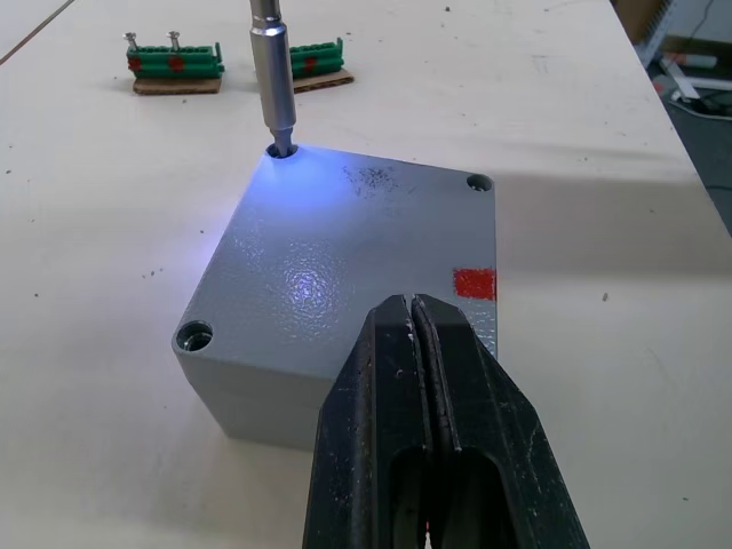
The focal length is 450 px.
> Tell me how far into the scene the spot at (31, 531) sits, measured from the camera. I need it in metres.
0.121 metres
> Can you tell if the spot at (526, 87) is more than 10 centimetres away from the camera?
Yes
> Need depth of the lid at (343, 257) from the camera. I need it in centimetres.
11.5 centimetres
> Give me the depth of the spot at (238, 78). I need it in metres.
0.255 metres
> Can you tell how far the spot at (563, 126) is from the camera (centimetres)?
25.5 centimetres
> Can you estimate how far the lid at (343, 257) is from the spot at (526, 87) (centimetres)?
22.3 centimetres
